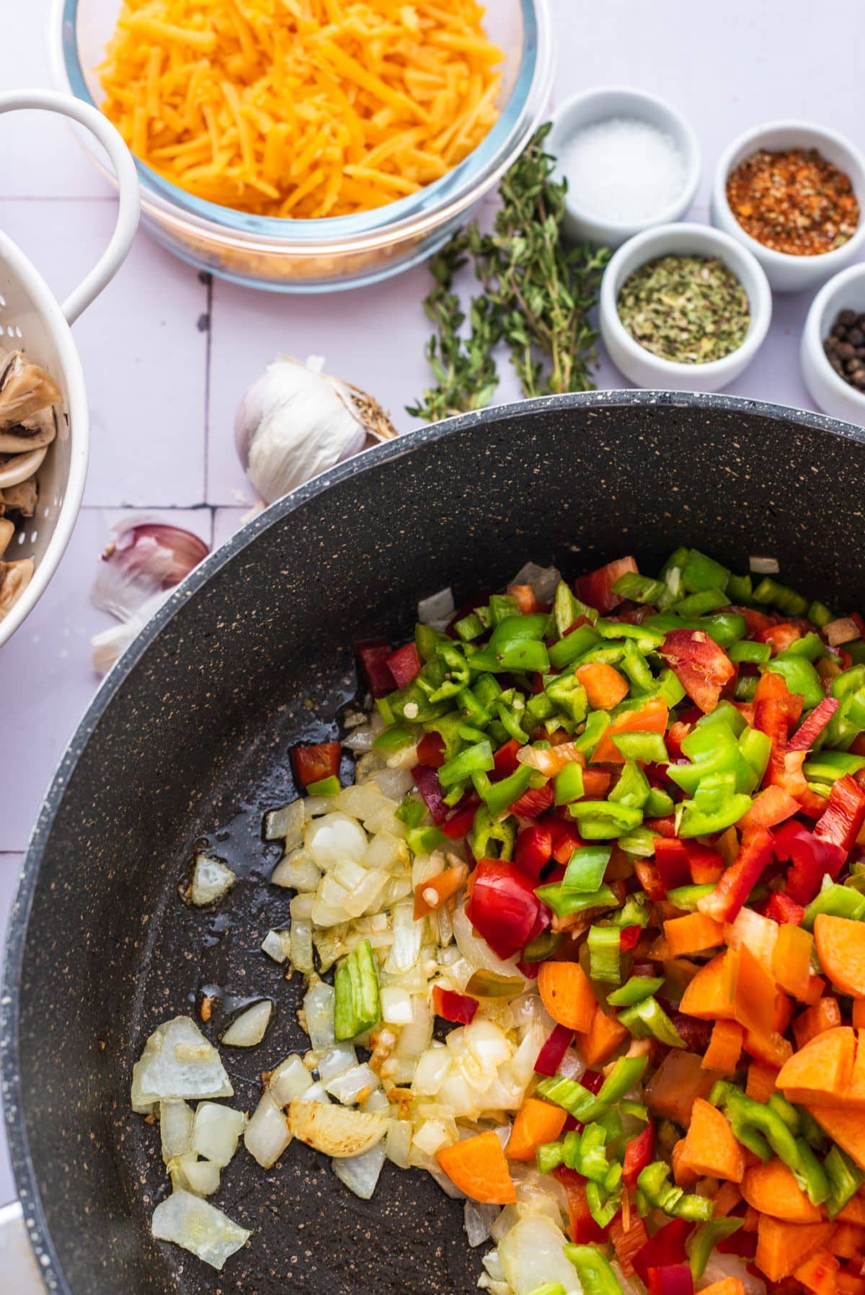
object width the small white bowl of salt at (623,163) ... 5.6 cm.
longest side of the fresh thyme sprig ... 10.4 cm.
width of the white ceramic ramekin at (657,364) in scene ... 6.2 cm.
